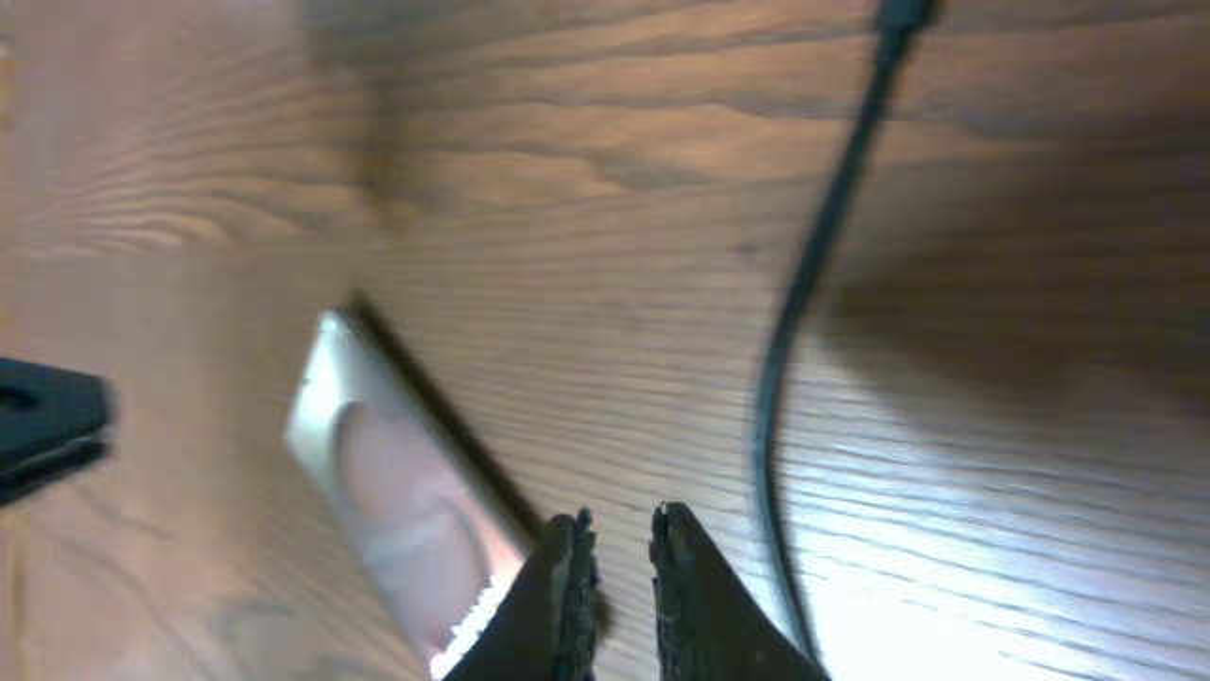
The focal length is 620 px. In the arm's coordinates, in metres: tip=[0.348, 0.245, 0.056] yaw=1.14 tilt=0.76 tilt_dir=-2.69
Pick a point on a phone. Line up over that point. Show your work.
Phone: pixel (430, 511)
Going straight down, the gripper lands at: (761, 489)
Offset right in the image ≈ -0.123 m
Offset up in the image ≈ -0.025 m
Image right, in the arm's axes = (cos(yaw), sin(yaw)) = (cos(1.14), sin(1.14)) = (0.418, 0.909)
Image up, in the arm's axes = (-sin(yaw), cos(yaw)) = (-0.909, 0.418)
Move = offset right · image right + offset up · image up = -0.123 · (0.418, 0.909) + (-0.025) · (-0.909, 0.418) = (-0.029, -0.122) m
Target = tip + move = (0.348, 0.245) + (-0.029, -0.122) = (0.319, 0.123) m
Distance to move = √((-0.029)² + (-0.122)²) = 0.125 m
Lined up already (within 0.02 m)? 0.125 ≥ 0.02, so no
